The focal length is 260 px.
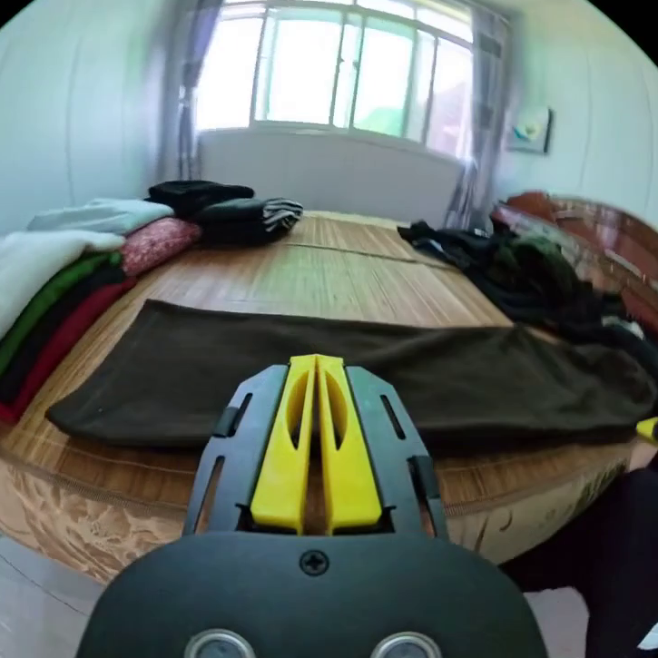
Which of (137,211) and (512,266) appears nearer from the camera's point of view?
(137,211)

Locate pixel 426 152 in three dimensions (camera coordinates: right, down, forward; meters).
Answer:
(0.957, -1.759, 2.129)

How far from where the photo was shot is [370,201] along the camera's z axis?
238.8cm

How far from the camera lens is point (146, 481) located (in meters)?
0.18

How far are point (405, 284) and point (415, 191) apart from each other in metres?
2.18

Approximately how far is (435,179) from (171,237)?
100.52 inches

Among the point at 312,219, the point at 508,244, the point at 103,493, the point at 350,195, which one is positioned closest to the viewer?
the point at 103,493

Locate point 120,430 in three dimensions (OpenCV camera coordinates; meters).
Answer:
(-0.230, 0.104, 0.208)

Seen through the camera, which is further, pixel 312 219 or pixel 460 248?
pixel 312 219

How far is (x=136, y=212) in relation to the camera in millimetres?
495

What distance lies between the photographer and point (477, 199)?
89.68 inches

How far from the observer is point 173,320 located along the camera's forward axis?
385mm

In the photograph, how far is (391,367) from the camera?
0.36 m

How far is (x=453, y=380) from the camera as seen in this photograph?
0.35 m

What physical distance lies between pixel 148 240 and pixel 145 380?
0.48 meters

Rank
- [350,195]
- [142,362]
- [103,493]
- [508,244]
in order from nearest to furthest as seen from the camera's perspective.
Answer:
1. [103,493]
2. [142,362]
3. [508,244]
4. [350,195]

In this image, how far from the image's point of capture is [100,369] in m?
0.27

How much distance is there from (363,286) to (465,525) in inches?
21.43

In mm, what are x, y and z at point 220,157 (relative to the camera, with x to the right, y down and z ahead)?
(-1005, -1706, 2084)

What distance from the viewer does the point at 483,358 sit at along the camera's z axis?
1.344 feet

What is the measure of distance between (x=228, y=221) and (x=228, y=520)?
0.84 meters

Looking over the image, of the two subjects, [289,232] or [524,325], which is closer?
[524,325]

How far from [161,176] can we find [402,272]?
2.57m
